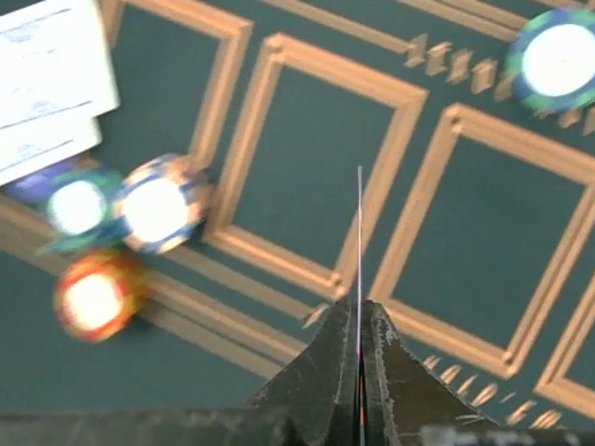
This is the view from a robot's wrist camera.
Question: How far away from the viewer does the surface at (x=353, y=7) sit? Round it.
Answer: 27 cm.

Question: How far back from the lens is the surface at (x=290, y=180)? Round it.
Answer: 29 cm.

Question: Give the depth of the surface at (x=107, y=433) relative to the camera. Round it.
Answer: 3 cm.

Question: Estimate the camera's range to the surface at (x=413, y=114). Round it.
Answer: 27 cm.

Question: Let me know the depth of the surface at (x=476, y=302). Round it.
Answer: 27 cm.

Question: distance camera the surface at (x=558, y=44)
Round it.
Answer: 23 cm.

